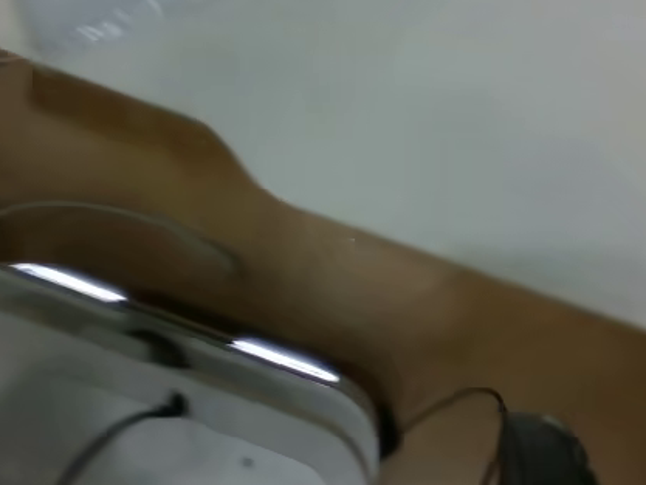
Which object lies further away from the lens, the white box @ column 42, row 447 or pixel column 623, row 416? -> pixel column 623, row 416
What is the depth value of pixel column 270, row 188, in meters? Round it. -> approx. 0.47 m
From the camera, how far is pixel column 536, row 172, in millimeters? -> approx. 456 mm
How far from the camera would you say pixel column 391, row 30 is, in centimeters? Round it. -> approx. 46 cm
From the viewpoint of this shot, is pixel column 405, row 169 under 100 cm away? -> yep
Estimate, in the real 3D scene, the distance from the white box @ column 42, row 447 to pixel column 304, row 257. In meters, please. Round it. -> approx. 0.66 m
